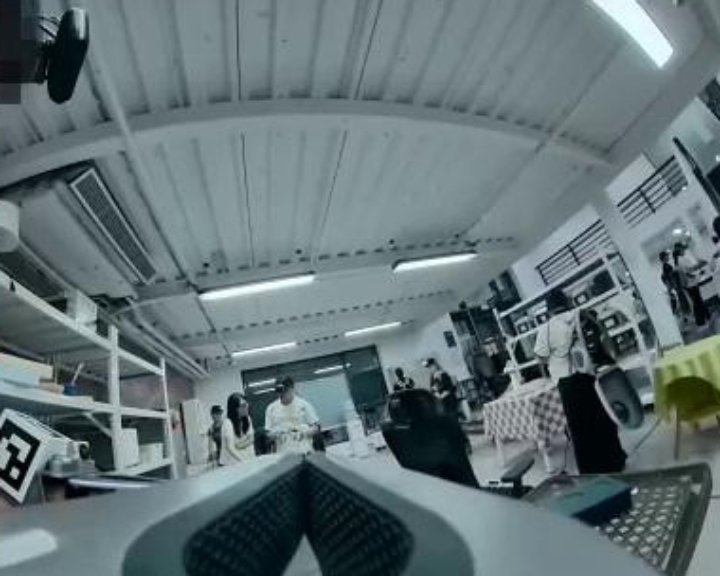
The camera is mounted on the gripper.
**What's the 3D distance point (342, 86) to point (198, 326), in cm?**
392.3

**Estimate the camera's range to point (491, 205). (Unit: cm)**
313.5

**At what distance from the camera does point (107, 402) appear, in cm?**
201.5

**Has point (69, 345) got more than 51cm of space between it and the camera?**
yes

